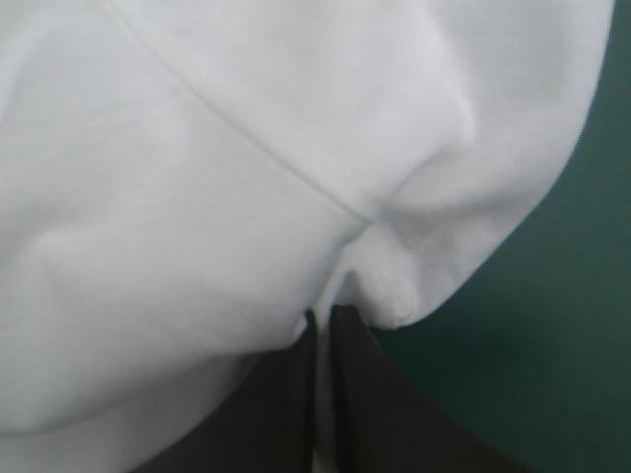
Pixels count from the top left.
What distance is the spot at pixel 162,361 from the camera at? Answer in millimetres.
115 mm
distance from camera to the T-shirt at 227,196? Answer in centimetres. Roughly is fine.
12 cm
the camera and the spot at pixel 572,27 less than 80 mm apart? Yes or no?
no
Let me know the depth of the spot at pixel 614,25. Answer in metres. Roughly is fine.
0.12 m
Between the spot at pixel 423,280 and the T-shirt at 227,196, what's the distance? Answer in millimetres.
53 mm
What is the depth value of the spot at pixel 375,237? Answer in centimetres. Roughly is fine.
12 cm
